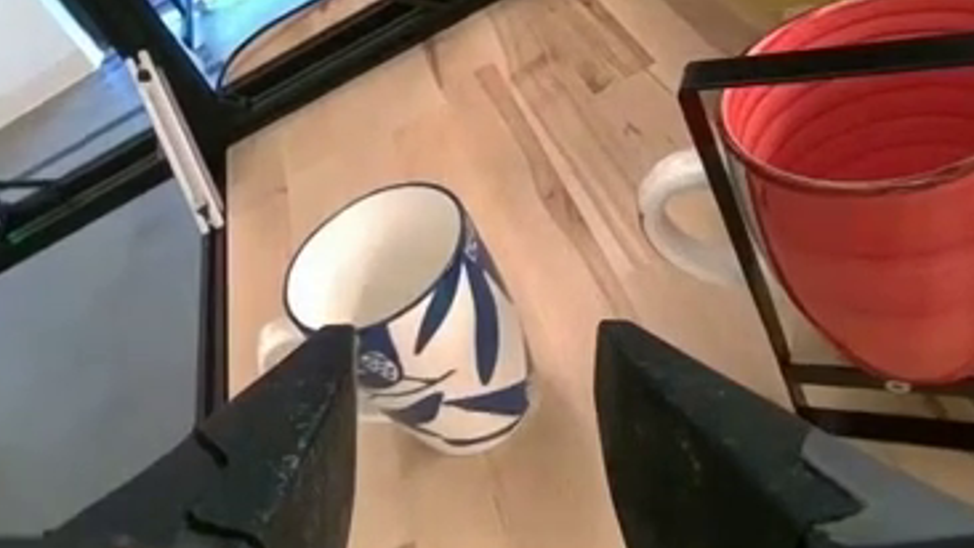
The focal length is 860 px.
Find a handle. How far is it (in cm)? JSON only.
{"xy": [677, 174], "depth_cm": 26.9}
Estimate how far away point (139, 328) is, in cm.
226.9
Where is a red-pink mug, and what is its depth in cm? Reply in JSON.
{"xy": [906, 187], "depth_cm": 21.0}
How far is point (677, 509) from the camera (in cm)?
8.0
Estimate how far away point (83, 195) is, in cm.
76.1
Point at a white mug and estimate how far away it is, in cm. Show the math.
Position in the image: (392, 267)
Edge pixels: (298, 253), (527, 359)
Span in pixels = sqrt((527 - 298)**2 + (359 - 253)**2) = 252 px
Physical span ~ 11.0 cm
Depth = focal length * physical span / span in pixels = 860 * 11.0 / 252 = 37.5 cm
